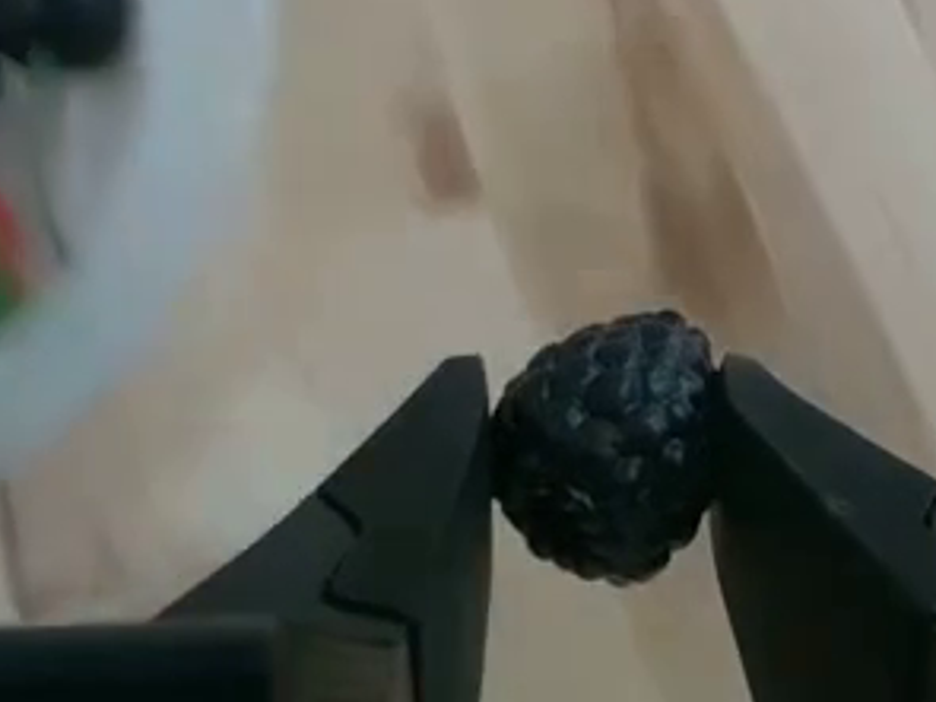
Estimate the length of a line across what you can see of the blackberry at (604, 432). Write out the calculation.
True span ≈ 2.5 cm
Endpoints: (604, 322), (604, 579)
Span in the image = 579 − 322 = 257 px
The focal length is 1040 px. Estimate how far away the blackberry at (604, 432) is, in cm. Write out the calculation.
Distance from the camera = focal length × true span / span in the image = 1040 × 2.5 / 257 = 10.1 cm
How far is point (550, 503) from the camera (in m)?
0.098
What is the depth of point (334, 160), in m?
0.179
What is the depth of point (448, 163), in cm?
18.1
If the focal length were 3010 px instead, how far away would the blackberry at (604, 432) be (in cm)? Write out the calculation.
Distance from the camera = focal length × true span / span in the image = 3010 × 2.5 / 257 = 29.3 cm
